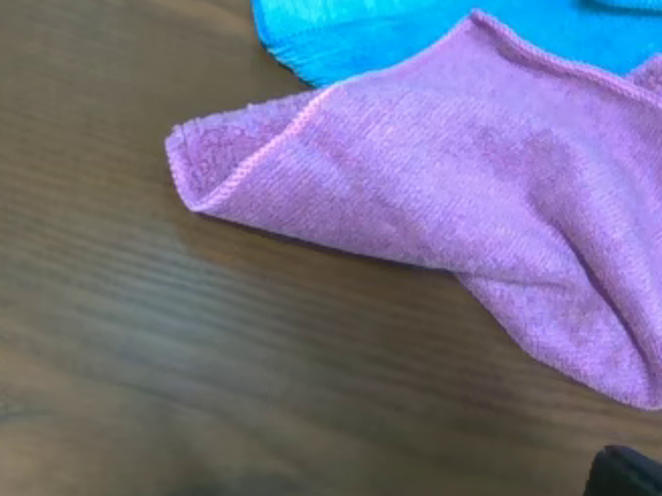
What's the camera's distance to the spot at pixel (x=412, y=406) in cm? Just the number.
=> 22.3
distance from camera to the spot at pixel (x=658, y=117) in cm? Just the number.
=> 27.1
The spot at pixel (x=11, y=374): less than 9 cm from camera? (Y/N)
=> N
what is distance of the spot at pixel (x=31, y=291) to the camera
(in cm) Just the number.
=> 19.6
